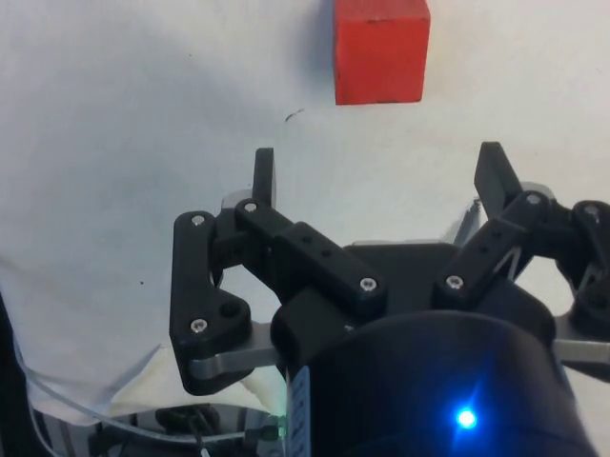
### Which one is more distant from the lens: the surface at (379,193) or the surface at (299,50)?
The surface at (379,193)

### So how far away from us is the surface at (105,99) in this picture?
38.8 centimeters

### Which one's further back, the surface at (181,132) or the surface at (26,259)?
The surface at (26,259)

